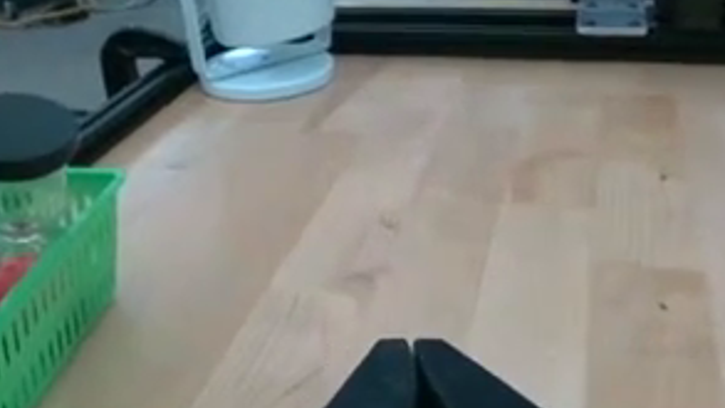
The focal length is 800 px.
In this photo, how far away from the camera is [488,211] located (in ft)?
1.363

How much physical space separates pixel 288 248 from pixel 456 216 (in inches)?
3.45

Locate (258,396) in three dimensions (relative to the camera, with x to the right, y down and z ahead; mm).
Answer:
(-39, 72, 298)

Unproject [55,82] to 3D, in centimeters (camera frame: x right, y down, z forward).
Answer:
(-112.8, -44.5, 290.7)

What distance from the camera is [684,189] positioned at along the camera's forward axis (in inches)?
16.66

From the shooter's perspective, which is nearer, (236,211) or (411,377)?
(411,377)

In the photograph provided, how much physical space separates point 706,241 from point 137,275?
0.876 feet

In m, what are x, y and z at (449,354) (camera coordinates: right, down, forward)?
(0.011, 0.019, 0.100)

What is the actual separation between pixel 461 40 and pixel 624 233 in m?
0.282

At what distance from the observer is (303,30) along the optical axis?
0.576 m

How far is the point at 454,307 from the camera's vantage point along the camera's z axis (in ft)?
1.124

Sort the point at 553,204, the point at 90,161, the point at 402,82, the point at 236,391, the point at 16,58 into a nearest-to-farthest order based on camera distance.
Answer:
the point at 236,391 < the point at 553,204 < the point at 90,161 < the point at 402,82 < the point at 16,58

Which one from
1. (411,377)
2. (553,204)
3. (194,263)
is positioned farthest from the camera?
(553,204)

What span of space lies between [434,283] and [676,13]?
35.1 cm

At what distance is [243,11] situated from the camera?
1.822ft

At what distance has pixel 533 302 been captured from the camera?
0.343 metres

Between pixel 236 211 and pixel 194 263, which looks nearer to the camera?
pixel 194 263

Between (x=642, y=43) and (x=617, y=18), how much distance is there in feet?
0.113

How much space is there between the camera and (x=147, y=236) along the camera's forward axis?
409 mm

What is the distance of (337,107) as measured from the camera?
553 mm

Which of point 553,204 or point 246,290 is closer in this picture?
point 246,290

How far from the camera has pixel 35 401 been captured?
0.295 metres

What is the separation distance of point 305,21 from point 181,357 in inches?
12.53
